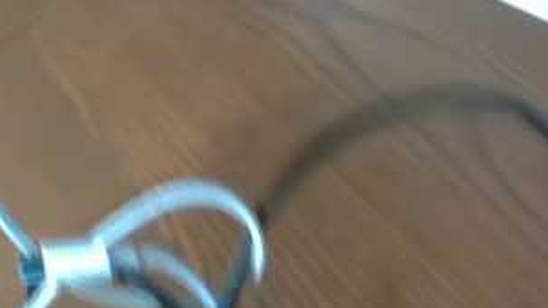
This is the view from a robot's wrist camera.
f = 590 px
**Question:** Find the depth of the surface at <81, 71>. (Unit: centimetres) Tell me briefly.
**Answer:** 67.5 cm, roughly.

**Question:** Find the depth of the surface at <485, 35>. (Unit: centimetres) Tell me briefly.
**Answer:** 53.8 cm, roughly.

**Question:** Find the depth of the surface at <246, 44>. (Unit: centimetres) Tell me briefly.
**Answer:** 61.9 cm, roughly.

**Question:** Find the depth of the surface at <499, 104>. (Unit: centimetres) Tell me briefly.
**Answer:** 49.0 cm, roughly.

